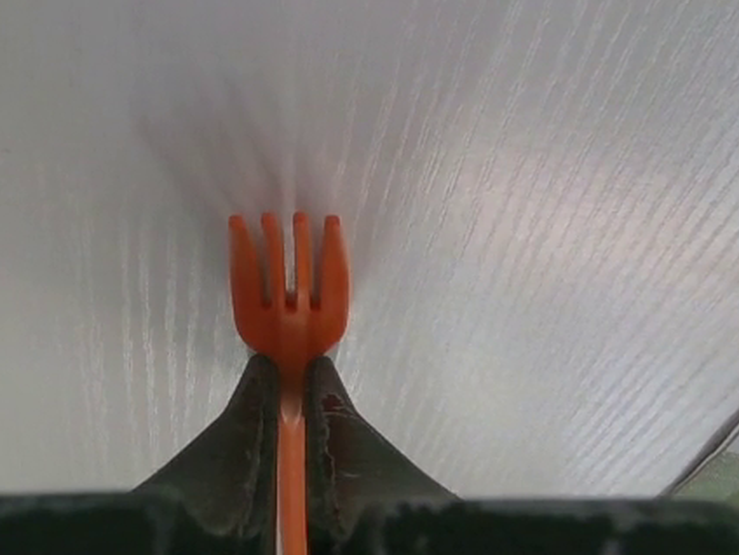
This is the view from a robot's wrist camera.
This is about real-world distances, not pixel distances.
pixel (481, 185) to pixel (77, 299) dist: 8.2cm
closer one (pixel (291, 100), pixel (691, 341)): Pixel (291, 100)
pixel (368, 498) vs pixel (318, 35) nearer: Pixel (368, 498)
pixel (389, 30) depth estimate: 10.1cm
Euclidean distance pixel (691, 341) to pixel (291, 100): 10.0cm
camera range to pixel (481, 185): 12.0cm
